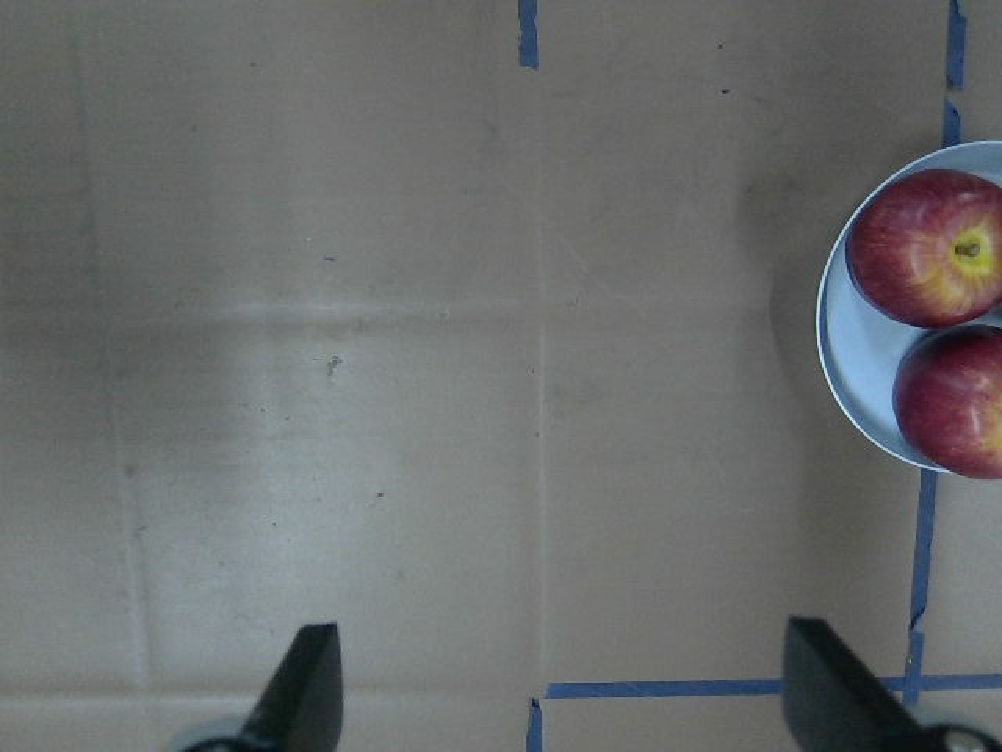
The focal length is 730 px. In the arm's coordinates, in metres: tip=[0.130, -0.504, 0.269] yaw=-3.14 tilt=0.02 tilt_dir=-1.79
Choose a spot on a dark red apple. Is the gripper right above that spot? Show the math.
Dark red apple: pixel (924, 246)
Going straight down, the gripper lands at: (526, 439)
Gap right in the image ≈ 0.187 m
Gap up in the image ≈ 0.101 m
Image right, in the arm's axes = (cos(yaw), sin(yaw)) = (cos(-3.14), sin(-3.14)) = (-1.000, -0.002)
Image up, in the arm's axes = (-sin(yaw), cos(yaw)) = (0.002, -1.000)
Move = gap right × image right + gap up × image up = 0.187 × (-1.000, -0.002) + 0.101 × (0.002, -1.000) = (-0.187, -0.101) m
New position = tip + move = (0.130, -0.504) + (-0.187, -0.101) = (-0.057, -0.605) m
Length of the move = √((-0.187)² + (-0.101)²) = 0.213 m
Lined up (within 0.02 m)? 0.213 ≥ 0.02, so no
